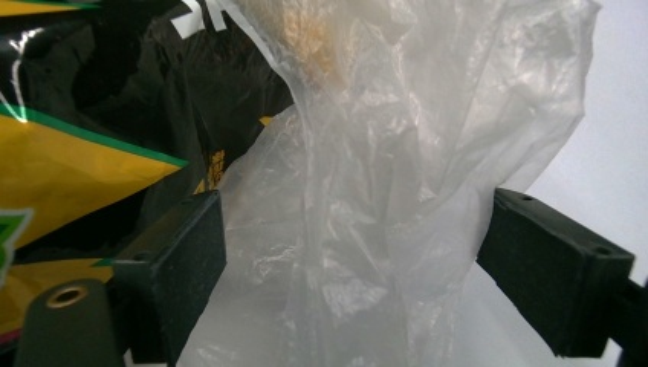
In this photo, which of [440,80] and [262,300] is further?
[262,300]

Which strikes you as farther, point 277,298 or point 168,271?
point 277,298

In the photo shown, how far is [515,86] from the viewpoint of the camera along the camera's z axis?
0.304 ft

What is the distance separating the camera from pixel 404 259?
0.318 ft

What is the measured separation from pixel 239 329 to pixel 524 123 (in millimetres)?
113

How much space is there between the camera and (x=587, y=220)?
17.1cm

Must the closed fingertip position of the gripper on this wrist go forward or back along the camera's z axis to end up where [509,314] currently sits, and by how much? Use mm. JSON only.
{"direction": "forward", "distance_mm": 35}

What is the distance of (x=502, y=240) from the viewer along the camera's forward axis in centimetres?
8.6

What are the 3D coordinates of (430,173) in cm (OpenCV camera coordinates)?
(3.0, -0.3, 9.3)

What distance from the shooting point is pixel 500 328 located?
14.5 centimetres

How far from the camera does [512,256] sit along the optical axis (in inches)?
3.24

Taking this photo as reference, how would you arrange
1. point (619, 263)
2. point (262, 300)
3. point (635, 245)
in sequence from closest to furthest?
point (619, 263)
point (262, 300)
point (635, 245)

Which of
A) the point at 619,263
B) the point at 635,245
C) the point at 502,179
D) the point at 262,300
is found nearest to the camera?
the point at 619,263

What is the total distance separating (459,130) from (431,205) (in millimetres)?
22

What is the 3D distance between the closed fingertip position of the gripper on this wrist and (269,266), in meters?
0.045

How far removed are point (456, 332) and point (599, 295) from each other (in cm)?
8.8

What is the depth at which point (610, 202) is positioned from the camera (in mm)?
177

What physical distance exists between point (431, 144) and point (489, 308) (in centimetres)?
9.6

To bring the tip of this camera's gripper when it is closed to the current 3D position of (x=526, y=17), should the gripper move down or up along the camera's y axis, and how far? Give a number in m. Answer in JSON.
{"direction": "up", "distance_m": 0.053}

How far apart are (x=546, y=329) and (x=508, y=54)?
2.83 inches

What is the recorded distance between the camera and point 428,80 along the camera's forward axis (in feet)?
0.322

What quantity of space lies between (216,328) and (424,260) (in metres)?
0.075

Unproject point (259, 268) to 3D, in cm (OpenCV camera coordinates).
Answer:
(-2.5, 3.4, 13.1)

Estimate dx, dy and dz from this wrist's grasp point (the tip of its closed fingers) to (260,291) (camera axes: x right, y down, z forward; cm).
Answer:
(-3.3, 3.5, 1.5)

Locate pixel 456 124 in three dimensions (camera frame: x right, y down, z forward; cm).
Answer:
(3.7, -1.6, 9.3)

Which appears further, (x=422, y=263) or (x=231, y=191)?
(x=231, y=191)

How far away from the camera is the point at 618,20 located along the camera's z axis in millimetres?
242
